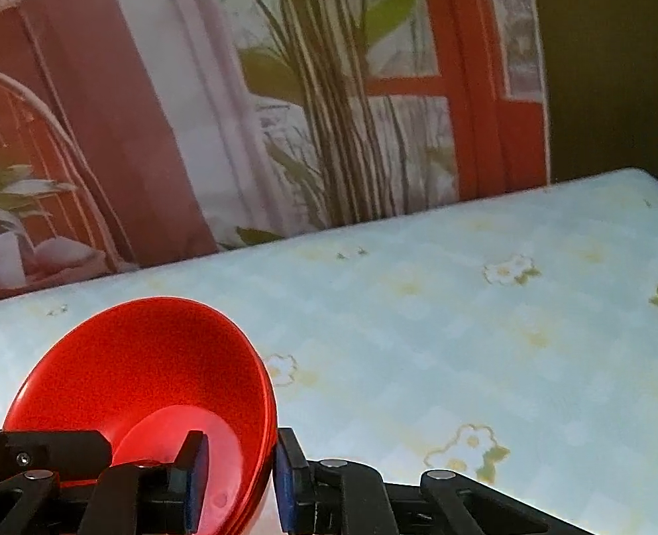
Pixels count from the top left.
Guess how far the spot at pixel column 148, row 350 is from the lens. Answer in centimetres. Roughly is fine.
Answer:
Approximately 18 centimetres.
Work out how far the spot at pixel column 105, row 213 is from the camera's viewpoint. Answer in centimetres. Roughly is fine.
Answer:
It's about 56 centimetres away.
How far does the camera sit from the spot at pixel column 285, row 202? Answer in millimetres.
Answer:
Close to 552 millimetres.
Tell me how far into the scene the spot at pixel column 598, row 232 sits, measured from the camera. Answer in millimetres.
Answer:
Somewhere near 396 millimetres.
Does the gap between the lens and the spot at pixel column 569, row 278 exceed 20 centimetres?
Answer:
yep
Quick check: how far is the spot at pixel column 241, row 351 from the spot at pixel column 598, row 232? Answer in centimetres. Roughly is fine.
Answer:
Around 37 centimetres.
